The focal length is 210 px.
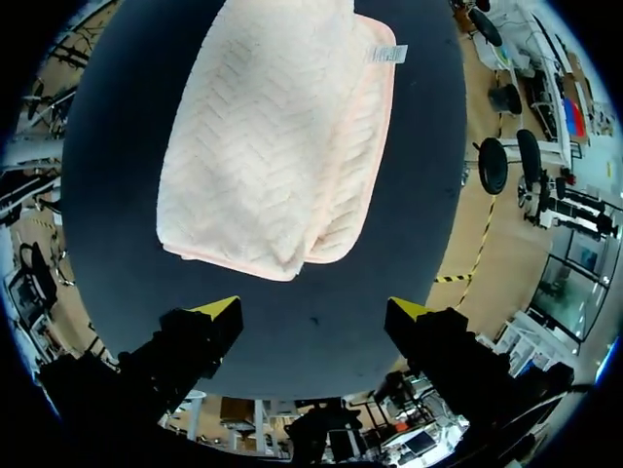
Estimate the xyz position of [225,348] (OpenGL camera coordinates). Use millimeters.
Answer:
(-45, -57, -82)

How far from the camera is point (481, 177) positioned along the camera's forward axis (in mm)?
722

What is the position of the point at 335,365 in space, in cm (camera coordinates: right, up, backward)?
(3.4, -23.8, -31.0)

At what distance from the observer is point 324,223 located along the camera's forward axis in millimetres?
223

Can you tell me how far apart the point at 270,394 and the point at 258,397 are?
3.1 cm

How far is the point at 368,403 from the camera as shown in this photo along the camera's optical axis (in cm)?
157.7

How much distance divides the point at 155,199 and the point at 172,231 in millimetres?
86

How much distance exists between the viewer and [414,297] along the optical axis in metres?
0.296

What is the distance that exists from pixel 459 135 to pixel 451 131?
0.070 ft

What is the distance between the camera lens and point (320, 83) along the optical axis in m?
0.164

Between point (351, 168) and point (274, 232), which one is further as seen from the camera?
point (351, 168)

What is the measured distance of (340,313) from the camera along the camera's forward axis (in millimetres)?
275

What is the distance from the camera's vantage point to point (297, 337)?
0.275 meters

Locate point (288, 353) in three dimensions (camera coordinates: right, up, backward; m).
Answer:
(-0.044, -0.193, -0.282)

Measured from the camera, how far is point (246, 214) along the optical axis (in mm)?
172

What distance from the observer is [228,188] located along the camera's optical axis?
0.168m

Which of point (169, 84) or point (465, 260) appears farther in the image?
point (465, 260)

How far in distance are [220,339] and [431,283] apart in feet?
1.061

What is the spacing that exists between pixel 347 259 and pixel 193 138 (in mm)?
220

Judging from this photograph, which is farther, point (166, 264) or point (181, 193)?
point (166, 264)

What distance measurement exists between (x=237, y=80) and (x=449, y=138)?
0.283 metres
